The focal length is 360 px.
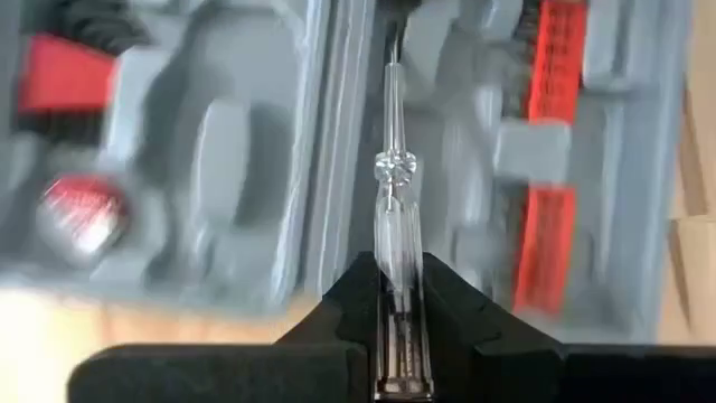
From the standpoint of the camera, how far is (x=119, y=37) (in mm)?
147

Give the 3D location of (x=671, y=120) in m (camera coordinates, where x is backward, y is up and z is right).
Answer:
(-0.149, 0.035, 0.129)

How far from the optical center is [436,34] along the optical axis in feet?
0.475

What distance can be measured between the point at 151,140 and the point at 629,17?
20.3 centimetres

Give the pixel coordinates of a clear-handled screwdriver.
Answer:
(394, 224)

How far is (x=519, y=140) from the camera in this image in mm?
149

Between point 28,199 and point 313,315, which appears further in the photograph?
point 28,199

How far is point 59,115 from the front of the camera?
14.5cm

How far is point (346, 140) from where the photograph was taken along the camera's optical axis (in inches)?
5.65

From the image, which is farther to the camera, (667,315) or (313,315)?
(667,315)

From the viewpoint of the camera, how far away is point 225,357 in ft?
0.116

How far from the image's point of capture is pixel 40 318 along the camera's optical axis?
148 mm

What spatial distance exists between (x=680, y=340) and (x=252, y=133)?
0.651ft

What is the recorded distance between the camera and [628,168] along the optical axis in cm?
15.3

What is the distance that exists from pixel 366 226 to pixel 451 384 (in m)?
0.082

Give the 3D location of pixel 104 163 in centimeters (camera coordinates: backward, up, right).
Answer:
(-14.3, 1.6, -10.2)

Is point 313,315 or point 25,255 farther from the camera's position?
point 25,255

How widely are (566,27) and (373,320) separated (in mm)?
148
